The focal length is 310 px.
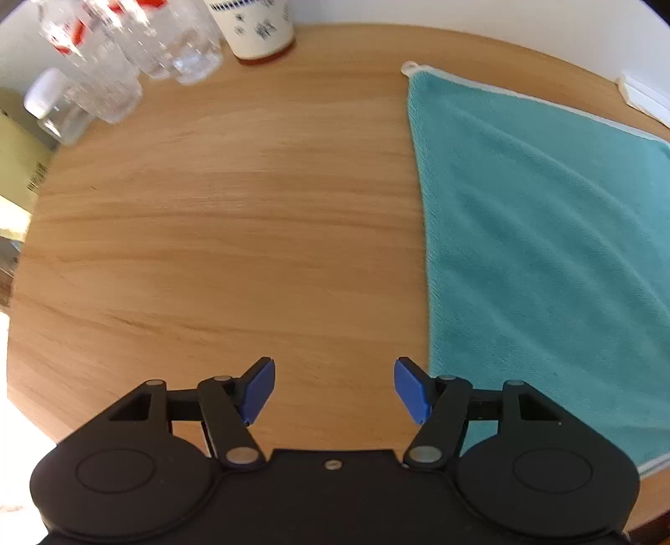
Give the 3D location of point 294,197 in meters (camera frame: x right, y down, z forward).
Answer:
(-0.030, -0.064, 0.217)

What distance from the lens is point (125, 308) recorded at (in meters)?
0.218

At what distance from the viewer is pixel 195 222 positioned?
223 millimetres

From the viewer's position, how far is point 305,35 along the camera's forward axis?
25.3 cm

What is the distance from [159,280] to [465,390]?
0.222m

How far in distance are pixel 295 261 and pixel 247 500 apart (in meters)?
0.172

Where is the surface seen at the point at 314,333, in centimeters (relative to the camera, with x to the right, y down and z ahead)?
(-1.4, 2.9, 20.0)

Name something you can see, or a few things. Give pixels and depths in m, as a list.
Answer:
- white patterned canister (259, 29): 0.215 m

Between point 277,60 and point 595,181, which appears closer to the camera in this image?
point 595,181

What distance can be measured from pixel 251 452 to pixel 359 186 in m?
0.190

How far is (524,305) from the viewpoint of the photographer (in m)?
0.184

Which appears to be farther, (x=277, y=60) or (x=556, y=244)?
(x=277, y=60)

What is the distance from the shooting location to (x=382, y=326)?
197 mm

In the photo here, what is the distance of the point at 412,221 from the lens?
206 millimetres

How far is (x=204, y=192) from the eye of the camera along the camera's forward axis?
22.7 centimetres

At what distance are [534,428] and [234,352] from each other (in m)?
0.183

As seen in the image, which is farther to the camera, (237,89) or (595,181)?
(237,89)

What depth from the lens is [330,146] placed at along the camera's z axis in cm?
22.2
